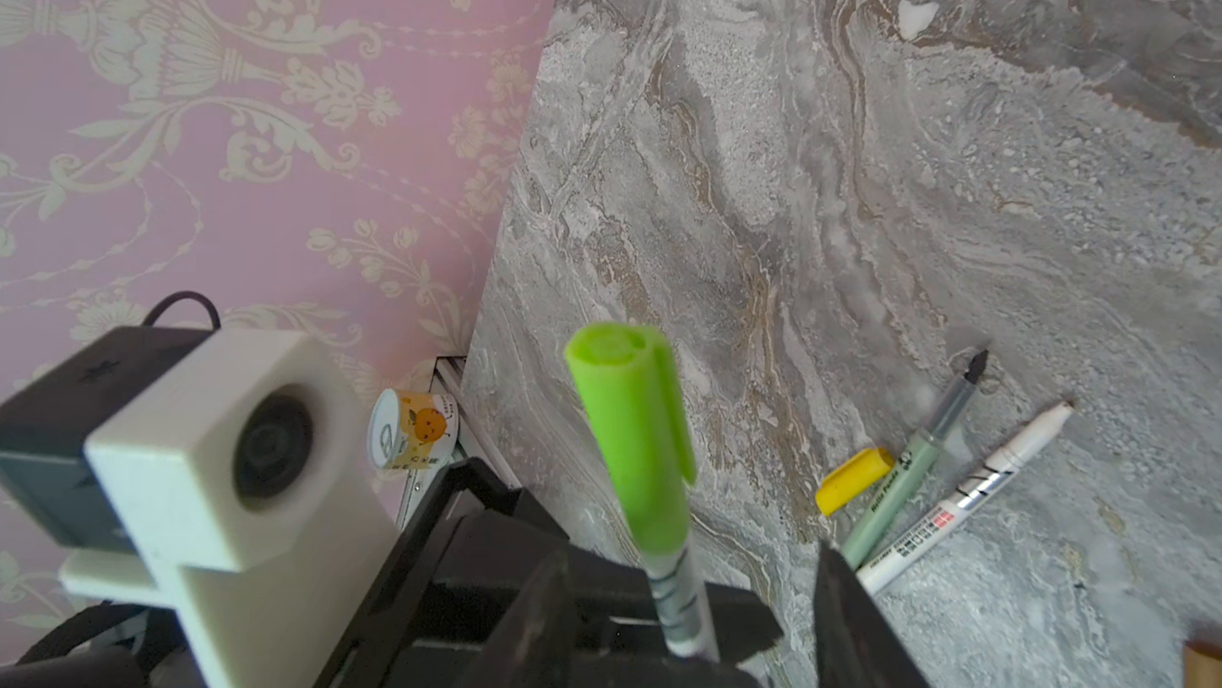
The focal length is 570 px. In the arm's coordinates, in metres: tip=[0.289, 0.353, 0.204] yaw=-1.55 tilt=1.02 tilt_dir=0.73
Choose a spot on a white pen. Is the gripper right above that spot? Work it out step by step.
White pen: at (968, 494)
Spot straight below the gripper: (1025, 481)
Error right in the picture ≈ -0.021 m
Error up in the picture ≈ -0.006 m
Picture right, in the arm's axes = (cos(yaw), sin(yaw)) = (cos(-1.55), sin(-1.55)) = (0.021, -1.000)
Picture up, in the arm's axes = (-sin(yaw), cos(yaw)) = (1.000, 0.021)
Move = error right · picture right + error up · picture up = -0.021 · (0.021, -1.000) + (-0.006) · (1.000, 0.021) = (-0.006, 0.021) m
Target = tip + move = (0.289, 0.353) + (-0.006, 0.021) = (0.283, 0.374) m
Distance to move = √((-0.006)² + 0.021²) = 0.022 m
Lined up (within 0.02 m)? 0.022 ≥ 0.02, so no
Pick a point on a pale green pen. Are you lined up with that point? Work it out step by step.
Pale green pen: at (915, 467)
Spot straight below the gripper: (1025, 481)
Error right in the picture ≈ -0.041 m
Error up in the picture ≈ 0.003 m
Picture right, in the arm's axes = (cos(yaw), sin(yaw)) = (cos(-1.55), sin(-1.55)) = (0.021, -1.000)
Picture up, in the arm's axes = (-sin(yaw), cos(yaw)) = (1.000, 0.021)
Move = error right · picture right + error up · picture up = -0.041 · (0.021, -1.000) + 0.003 · (1.000, 0.021) = (0.002, 0.041) m
Target = tip + move = (0.289, 0.353) + (0.002, 0.041) = (0.291, 0.394) m
Distance to move = √(0.002² + 0.041²) = 0.041 m
Lined up (within 0.02 m)? 0.041 ≥ 0.02, so no
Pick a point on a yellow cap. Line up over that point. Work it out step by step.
Yellow cap: at (854, 480)
Spot straight below the gripper: (1025, 481)
Error right in the picture ≈ -0.071 m
Error up in the picture ≈ -0.005 m
Picture right, in the arm's axes = (cos(yaw), sin(yaw)) = (cos(-1.55), sin(-1.55)) = (0.021, -1.000)
Picture up, in the arm's axes = (-sin(yaw), cos(yaw)) = (1.000, 0.021)
Move = error right · picture right + error up · picture up = -0.071 · (0.021, -1.000) + (-0.005) · (1.000, 0.021) = (-0.006, 0.071) m
Target = tip + move = (0.289, 0.353) + (-0.006, 0.071) = (0.283, 0.424) m
Distance to move = √((-0.006)² + 0.071²) = 0.071 m
Lined up before the move (within 0.02 m)? 0.071 ≥ 0.02, so no
